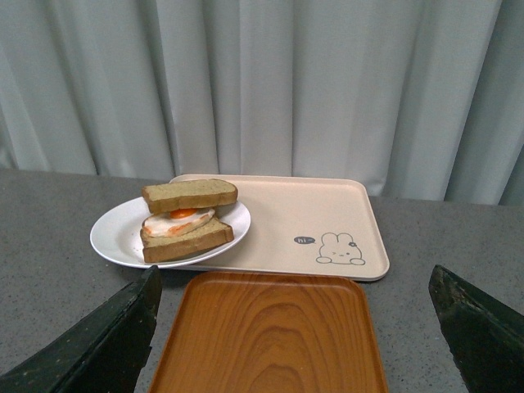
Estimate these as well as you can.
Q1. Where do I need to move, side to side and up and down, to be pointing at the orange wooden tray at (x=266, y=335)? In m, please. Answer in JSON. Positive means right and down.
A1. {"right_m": -0.004, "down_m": 0.241}

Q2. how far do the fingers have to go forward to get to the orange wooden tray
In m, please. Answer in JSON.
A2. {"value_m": 0.161}

